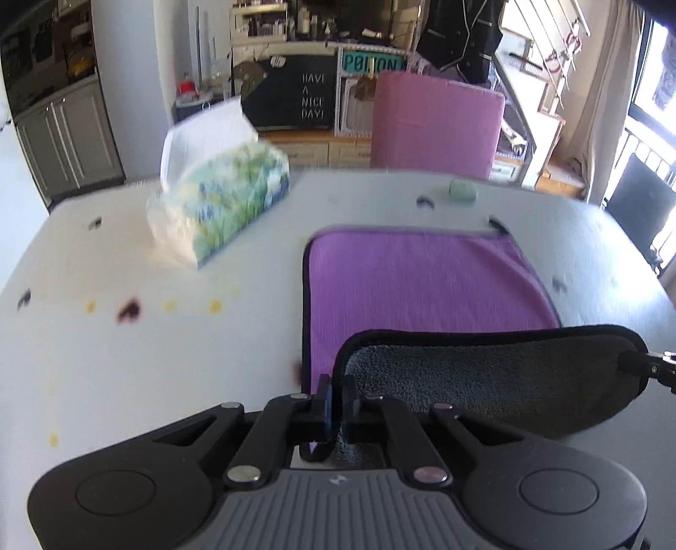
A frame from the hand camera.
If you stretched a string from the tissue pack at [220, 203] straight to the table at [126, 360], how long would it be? 186 mm
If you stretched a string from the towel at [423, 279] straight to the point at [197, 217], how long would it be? 243 mm
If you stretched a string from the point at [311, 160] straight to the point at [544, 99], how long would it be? 1657 mm
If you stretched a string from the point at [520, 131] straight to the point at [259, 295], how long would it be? 2224 mm
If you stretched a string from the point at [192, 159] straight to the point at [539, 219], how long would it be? 525 mm
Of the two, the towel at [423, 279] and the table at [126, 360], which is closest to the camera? the table
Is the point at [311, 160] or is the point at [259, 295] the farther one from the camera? the point at [311, 160]
